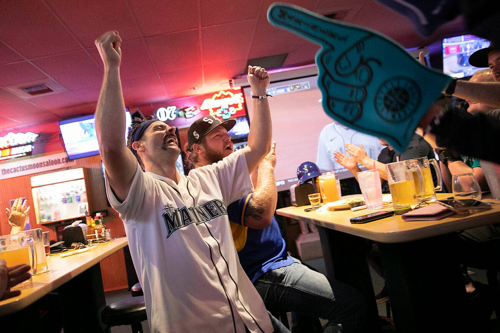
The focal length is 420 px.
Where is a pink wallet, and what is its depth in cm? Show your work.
Position in the image: (427, 213)
Endpoints: (401, 216), (452, 211)
Size in the image = √((452 − 401)² + (216 − 211)²) = 51 px
True size ≈ 14.8 cm
Depth = focal length × true size ÷ size in the image = 420 × 14.8 ÷ 51 = 121.9 cm
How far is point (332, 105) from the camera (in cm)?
84.2
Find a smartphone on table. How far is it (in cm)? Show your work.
Position in the image: (371, 217)
Endpoints: (350, 221), (393, 212)
Size in the image = √((393 − 350)² + (221 − 212)²) = 44 px
True size ≈ 14.2 cm
Depth = focal length × true size ÷ size in the image = 420 × 14.2 ÷ 44 = 135.5 cm
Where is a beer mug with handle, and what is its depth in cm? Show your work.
Position in the image: (404, 185)
Endpoints: (401, 160), (406, 211)
Size in the image = √((406 − 401)² + (211 − 160)²) = 51 px
True size ≈ 17.9 cm
Depth = focal length × true size ÷ size in the image = 420 × 17.9 ÷ 51 = 147.4 cm
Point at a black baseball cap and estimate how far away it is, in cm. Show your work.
Position in the image: (206, 127)
Endpoints: (187, 136), (233, 119)
Size in the image = √((233 − 187)² + (136 − 119)²) = 49 px
True size ≈ 26.4 cm
Depth = focal length × true size ÷ size in the image = 420 × 26.4 ÷ 49 = 226.3 cm
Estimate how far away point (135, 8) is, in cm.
317.2
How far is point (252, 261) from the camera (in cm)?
172.8
